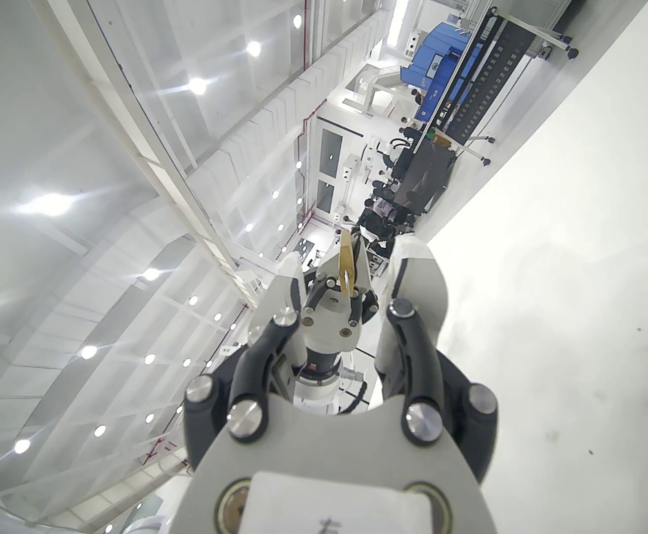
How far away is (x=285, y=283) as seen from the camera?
0.125 m

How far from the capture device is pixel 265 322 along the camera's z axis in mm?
103

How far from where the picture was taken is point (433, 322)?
10.3 centimetres

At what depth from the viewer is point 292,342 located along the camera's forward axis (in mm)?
101

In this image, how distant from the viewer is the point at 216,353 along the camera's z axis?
21.053 ft
